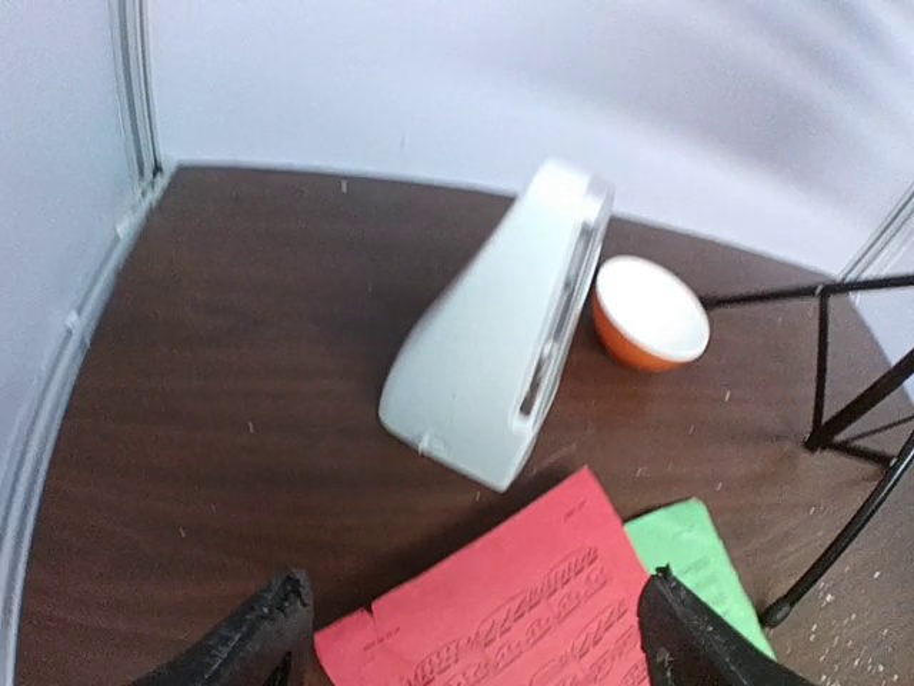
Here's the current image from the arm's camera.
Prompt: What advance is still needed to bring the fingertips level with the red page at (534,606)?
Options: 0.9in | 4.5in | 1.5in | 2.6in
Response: 4.5in

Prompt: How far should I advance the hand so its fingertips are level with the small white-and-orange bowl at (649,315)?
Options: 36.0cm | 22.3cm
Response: 36.0cm

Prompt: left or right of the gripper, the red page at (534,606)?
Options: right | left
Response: right

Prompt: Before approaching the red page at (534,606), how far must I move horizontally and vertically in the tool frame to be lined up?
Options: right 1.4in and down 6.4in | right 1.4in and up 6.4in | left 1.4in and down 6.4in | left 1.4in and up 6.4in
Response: right 1.4in and down 6.4in

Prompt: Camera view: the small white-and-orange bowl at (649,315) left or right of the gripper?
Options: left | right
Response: right

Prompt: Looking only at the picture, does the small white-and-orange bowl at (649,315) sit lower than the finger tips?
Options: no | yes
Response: no

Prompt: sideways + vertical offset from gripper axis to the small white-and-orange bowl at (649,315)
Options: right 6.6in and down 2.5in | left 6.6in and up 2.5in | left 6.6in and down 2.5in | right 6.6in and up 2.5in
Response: right 6.6in and down 2.5in

